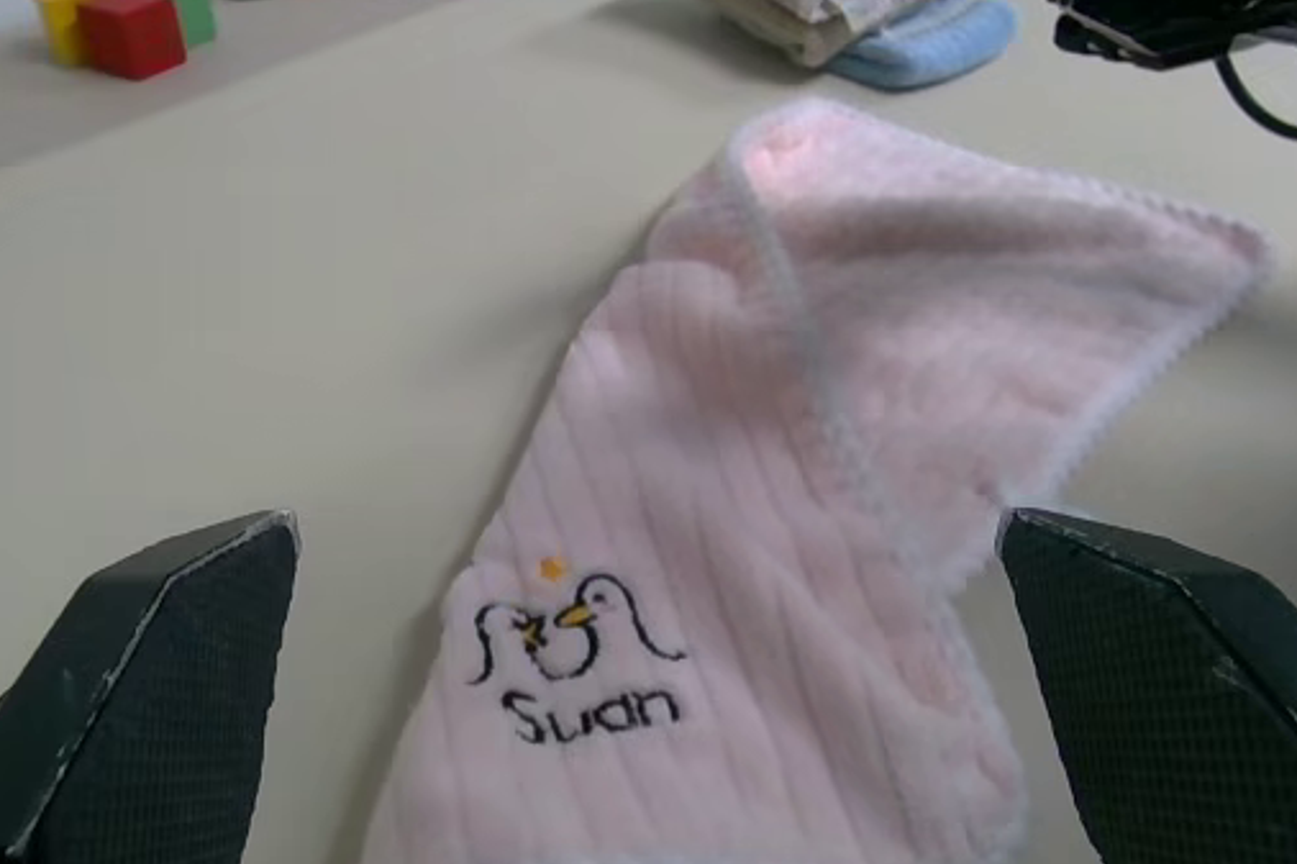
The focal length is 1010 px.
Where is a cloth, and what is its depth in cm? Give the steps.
Pixel: (957, 32)
Endpoints: (908, 15), (944, 80)
Apparent size = √((944 - 908)² + (80 - 15)²) = 74 px
Physical size ≈ 4.2 cm
Depth = focal length · physical size / apparent size = 1010 · 4.2 / 74 = 57.3 cm
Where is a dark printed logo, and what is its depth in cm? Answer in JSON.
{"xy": [565, 644], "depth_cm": 24.7}
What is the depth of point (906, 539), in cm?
27.5
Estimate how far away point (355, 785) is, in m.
0.221
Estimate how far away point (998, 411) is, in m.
0.323
